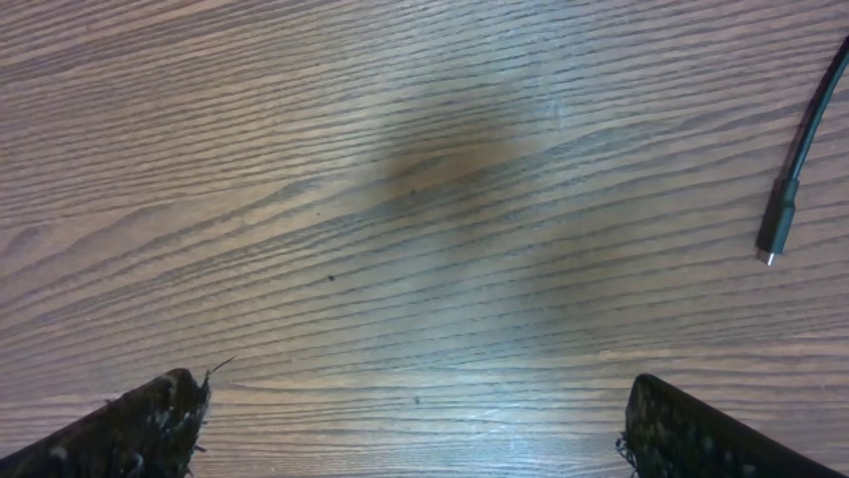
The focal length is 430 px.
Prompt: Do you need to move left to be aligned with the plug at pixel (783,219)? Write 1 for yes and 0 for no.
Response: 0

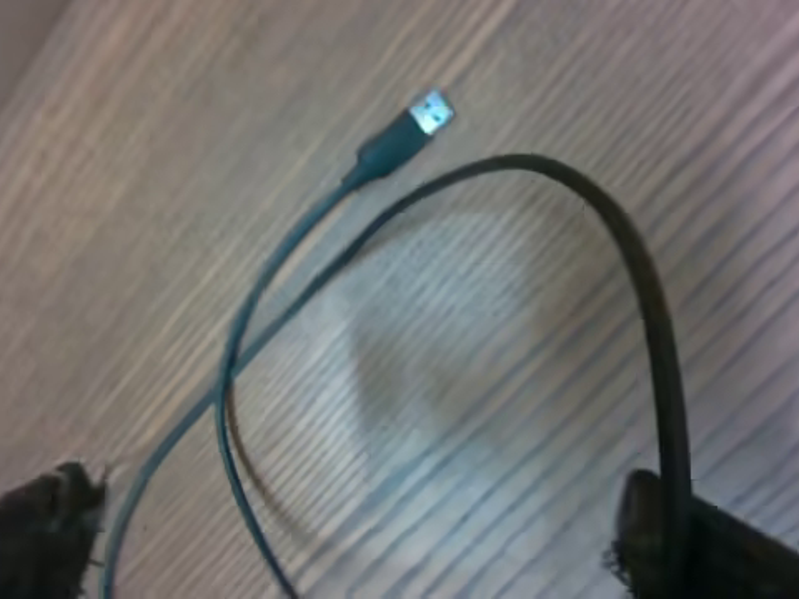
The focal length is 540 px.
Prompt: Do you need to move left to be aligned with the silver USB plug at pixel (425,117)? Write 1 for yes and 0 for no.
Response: 0

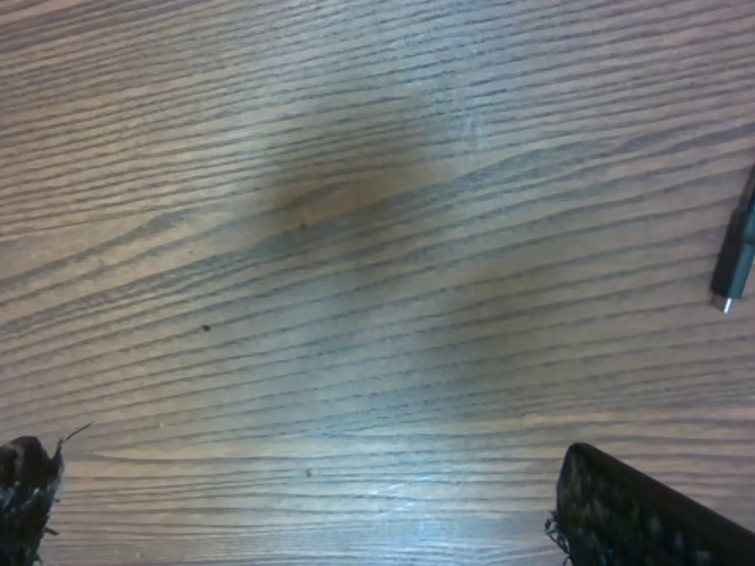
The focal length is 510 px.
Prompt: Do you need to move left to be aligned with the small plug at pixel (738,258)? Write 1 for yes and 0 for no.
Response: 0

